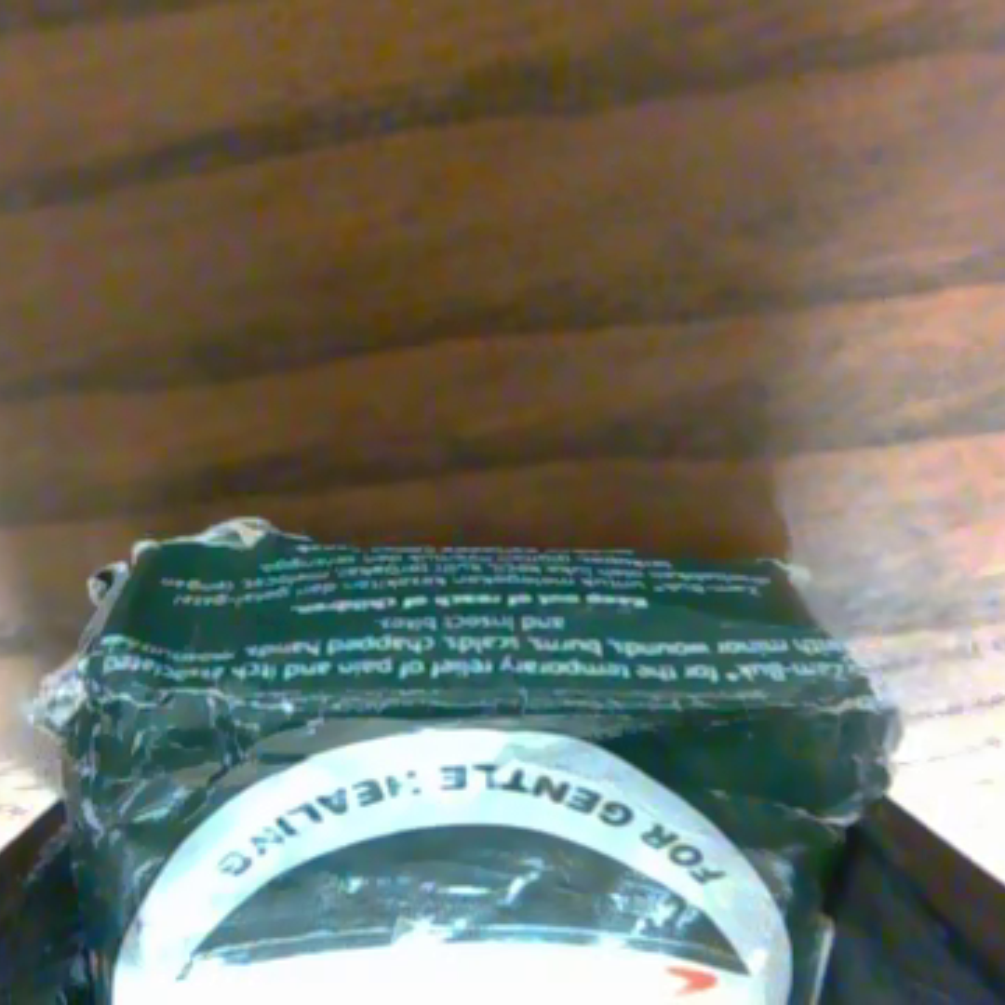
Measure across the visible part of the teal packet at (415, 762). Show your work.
Real size ≈ 6.2 cm
Edge pixels: (65, 762), (886, 762)
Size in the image = 886 - 65 = 821 px
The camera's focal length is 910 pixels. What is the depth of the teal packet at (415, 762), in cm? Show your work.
Depth = focal length * real size / size in the image = 910 * 6.2 / 821 = 6.9 cm
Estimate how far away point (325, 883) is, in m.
0.065
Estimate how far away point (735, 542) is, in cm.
8.8
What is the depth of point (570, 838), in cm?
6.5
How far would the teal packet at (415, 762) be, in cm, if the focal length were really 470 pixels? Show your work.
Depth = focal length * real size / size in the image = 470 * 6.2 / 821 = 3.5 cm
